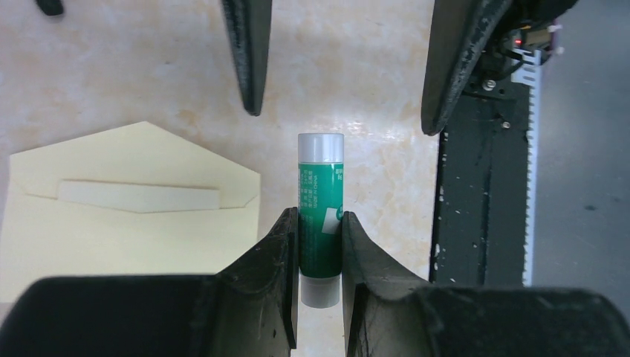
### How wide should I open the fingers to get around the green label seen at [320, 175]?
17 millimetres.

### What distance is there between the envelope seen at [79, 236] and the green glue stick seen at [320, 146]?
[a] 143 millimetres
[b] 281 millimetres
b

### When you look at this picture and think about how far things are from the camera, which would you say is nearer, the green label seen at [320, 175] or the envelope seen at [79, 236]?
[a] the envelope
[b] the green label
b

